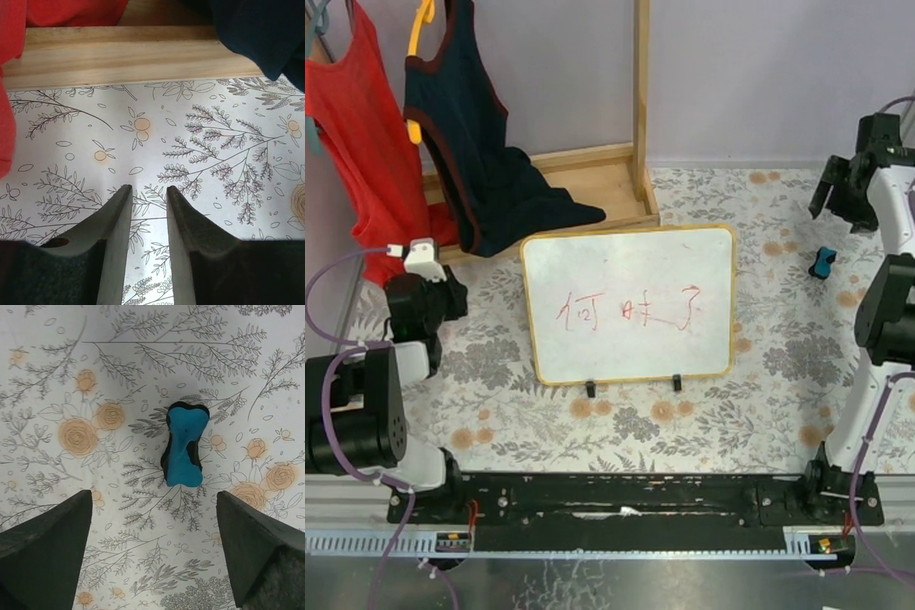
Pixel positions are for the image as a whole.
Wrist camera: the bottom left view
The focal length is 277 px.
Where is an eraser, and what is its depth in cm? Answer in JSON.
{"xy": [183, 445], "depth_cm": 24.1}
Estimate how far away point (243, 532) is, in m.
0.10
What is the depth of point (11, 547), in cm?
7.2
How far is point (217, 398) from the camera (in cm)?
25.0
